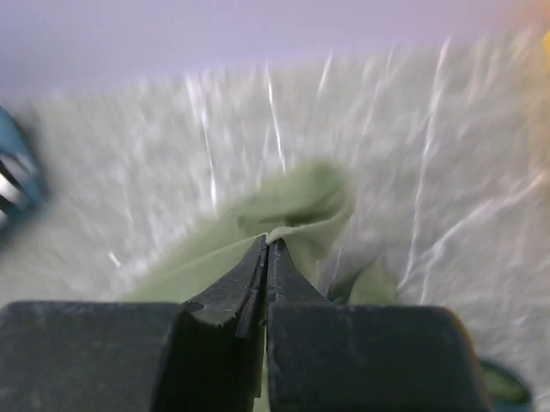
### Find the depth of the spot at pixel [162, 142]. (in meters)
0.486 m

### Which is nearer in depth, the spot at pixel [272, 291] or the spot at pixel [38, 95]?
The spot at pixel [272, 291]

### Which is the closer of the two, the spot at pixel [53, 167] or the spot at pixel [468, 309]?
The spot at pixel [468, 309]

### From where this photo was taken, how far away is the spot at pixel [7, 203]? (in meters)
0.447 m

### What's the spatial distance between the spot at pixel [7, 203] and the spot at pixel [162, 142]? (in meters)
0.218 m

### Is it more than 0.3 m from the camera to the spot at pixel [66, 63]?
Yep

